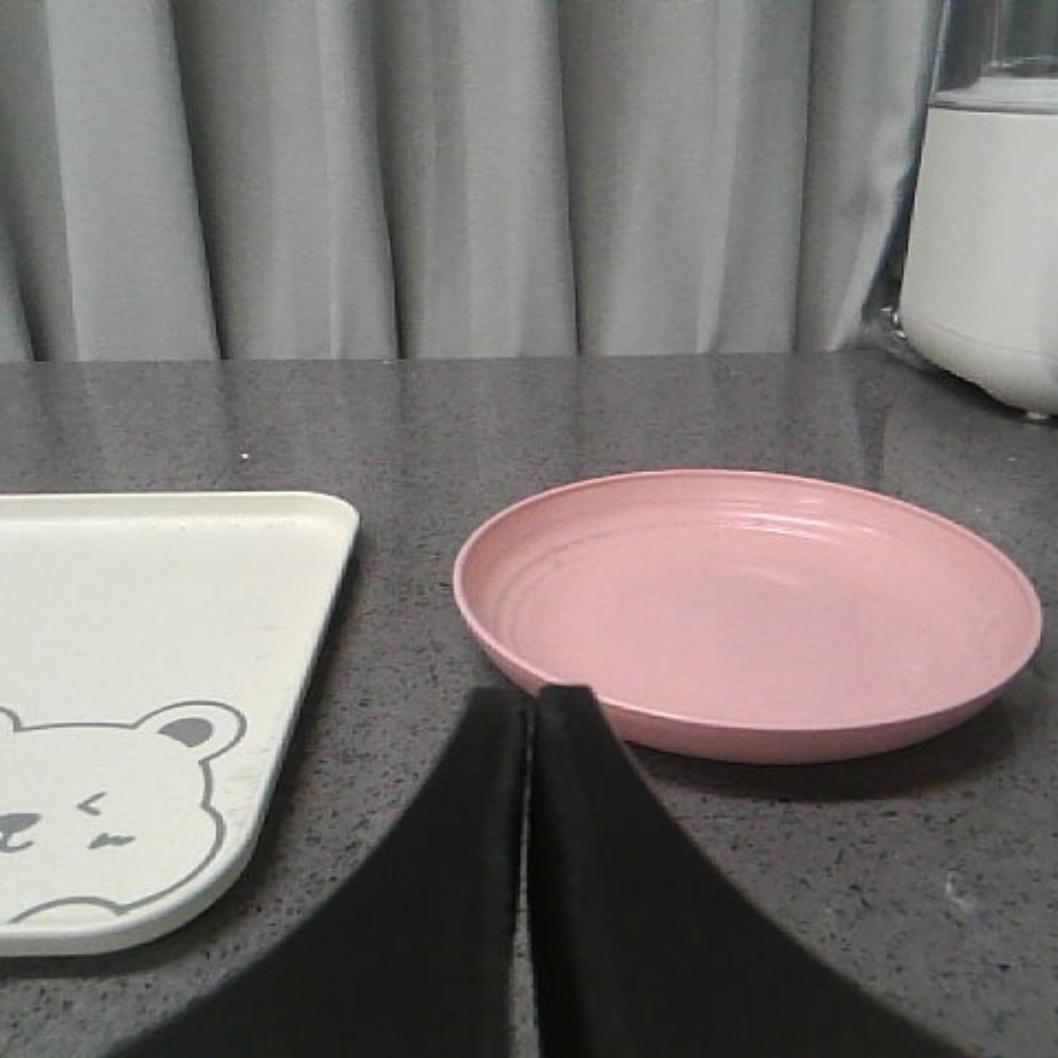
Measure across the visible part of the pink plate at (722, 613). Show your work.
Actual size ≈ 18.5 cm
Opposite edges: (455, 587), (1034, 645)
Apparent size = √((1034 - 455)² + (645 - 587)²) = 582 px
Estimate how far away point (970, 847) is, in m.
0.292
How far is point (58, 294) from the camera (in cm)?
77.4
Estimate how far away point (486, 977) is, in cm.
6.6
